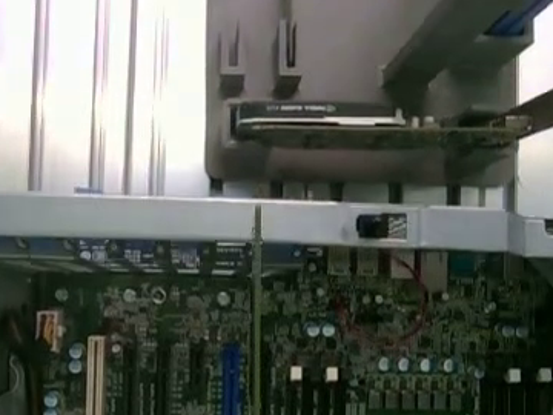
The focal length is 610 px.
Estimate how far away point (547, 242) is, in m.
0.251
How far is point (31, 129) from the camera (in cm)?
39.6
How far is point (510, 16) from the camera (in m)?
0.348
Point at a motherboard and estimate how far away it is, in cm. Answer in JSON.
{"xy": [331, 408], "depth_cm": 37.7}
